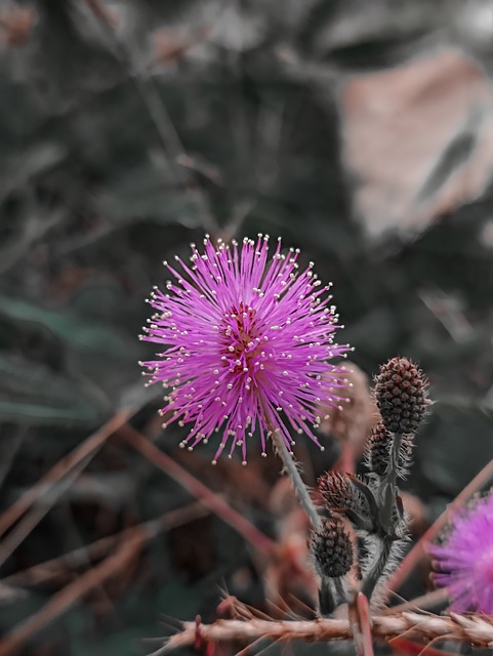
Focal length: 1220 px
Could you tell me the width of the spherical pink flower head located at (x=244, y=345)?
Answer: The spherical pink flower head located at (x=244, y=345): about 21 mm.
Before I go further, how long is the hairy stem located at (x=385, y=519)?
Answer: Maybe 15 mm.
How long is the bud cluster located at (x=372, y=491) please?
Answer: 23 mm end to end.
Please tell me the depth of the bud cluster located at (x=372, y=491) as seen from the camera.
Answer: Close to 110 mm.
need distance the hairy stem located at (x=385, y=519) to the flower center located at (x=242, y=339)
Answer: About 23 mm, straight-line.
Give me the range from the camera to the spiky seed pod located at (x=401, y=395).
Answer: About 104 mm from the camera.
